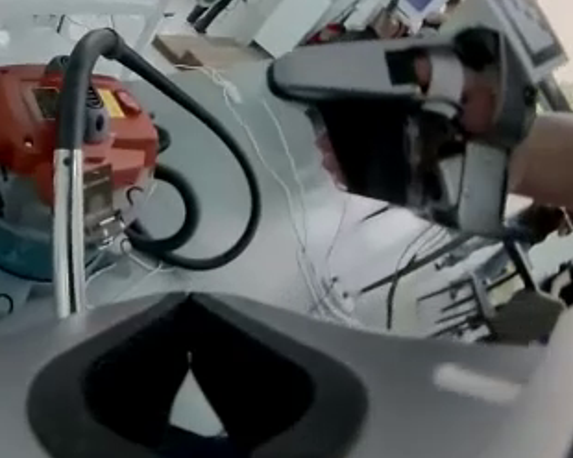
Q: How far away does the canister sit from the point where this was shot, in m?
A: 0.203
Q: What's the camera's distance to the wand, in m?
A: 0.224
